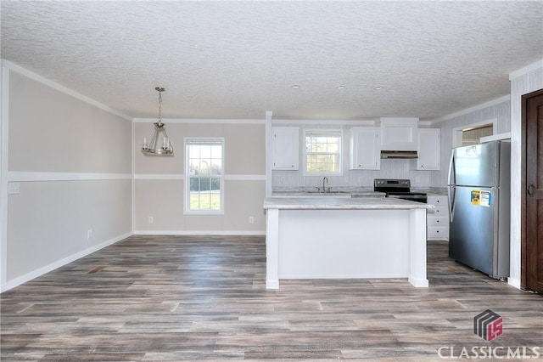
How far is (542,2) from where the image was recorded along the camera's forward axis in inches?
79.6

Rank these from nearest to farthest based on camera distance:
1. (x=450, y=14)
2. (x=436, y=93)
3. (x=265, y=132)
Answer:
1. (x=450, y=14)
2. (x=436, y=93)
3. (x=265, y=132)

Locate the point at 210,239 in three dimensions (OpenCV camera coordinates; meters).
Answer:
(-1.17, 1.12, 5.86)

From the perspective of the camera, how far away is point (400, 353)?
210cm

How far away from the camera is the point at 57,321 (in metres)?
2.54

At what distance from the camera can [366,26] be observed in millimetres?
2355

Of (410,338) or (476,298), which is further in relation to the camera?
(476,298)

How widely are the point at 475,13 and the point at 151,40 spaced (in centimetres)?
251

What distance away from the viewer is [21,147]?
3.38 m

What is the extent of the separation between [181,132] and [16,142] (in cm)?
316

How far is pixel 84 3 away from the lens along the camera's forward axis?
2.06 m

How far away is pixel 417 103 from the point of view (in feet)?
15.9

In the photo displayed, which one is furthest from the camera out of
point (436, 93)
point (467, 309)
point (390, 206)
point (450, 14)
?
point (436, 93)

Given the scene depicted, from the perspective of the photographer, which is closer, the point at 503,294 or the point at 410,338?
the point at 410,338

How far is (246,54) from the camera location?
9.52 feet

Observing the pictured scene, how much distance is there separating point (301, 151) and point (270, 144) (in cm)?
115

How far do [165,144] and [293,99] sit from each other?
2.03 meters

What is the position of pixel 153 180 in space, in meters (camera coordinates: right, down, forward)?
(-2.43, -0.01, 6.30)

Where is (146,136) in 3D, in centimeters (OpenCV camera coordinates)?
(-258, -92, 627)

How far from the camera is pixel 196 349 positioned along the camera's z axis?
2.14 m

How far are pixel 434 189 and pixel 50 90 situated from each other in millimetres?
6750

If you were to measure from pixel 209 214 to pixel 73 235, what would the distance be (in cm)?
250

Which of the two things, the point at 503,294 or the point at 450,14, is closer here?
the point at 450,14
